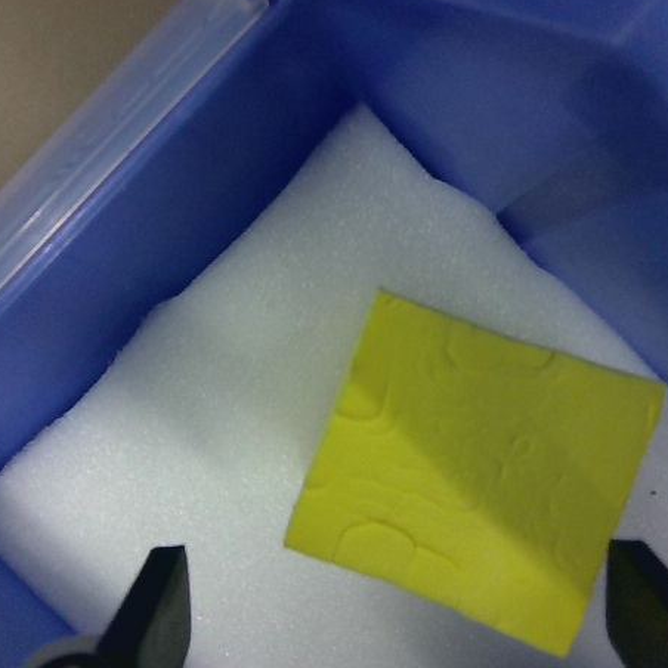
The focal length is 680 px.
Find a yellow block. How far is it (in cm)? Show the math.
Pixel: (472, 476)
Endpoints: (331, 415), (616, 522)
Size in pixels = √((616 - 331)² + (522 - 415)²) = 304 px
Physical size ≈ 6.1 cm
Distance from the camera = focal length × physical size / size in pixels = 680 × 6.1 / 304 = 13.6 cm
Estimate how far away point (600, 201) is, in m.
0.13
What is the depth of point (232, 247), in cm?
20.2
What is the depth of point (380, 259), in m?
0.20
